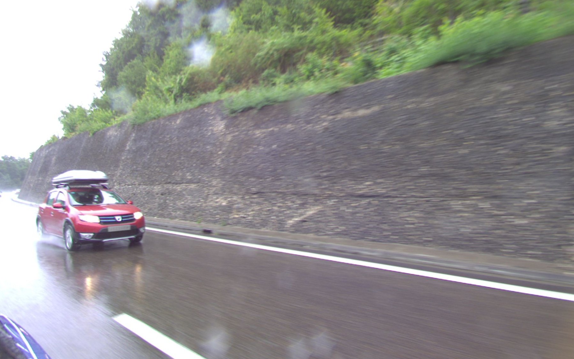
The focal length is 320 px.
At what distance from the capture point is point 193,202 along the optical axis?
40.8 ft

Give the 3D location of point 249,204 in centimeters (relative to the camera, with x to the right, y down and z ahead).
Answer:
(-124, 82, 1045)

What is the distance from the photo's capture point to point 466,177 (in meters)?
6.58

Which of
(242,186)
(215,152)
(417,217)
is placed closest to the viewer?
(417,217)

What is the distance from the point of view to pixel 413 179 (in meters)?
7.28

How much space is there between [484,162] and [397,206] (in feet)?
6.17

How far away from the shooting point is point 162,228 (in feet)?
38.5

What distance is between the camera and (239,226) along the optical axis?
34.0 feet

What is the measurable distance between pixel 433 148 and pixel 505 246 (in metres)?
2.37

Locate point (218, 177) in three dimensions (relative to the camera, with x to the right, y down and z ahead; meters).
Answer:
(-2.59, -0.06, 11.90)

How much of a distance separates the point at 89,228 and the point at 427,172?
29.3ft

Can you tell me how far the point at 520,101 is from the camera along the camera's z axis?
6394mm

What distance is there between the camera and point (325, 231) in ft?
27.2

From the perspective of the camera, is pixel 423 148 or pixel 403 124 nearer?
pixel 423 148

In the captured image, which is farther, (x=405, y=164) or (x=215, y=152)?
(x=215, y=152)

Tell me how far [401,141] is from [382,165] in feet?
2.33

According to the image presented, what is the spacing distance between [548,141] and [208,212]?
970 cm

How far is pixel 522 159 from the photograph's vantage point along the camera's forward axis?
6.10 metres

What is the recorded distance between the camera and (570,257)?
207 inches

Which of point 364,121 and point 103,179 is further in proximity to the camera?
point 103,179

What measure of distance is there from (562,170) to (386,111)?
369 centimetres

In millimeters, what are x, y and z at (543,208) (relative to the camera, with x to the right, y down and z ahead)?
(4482, 501, 5705)

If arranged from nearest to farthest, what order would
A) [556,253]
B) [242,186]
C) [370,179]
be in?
[556,253] < [370,179] < [242,186]
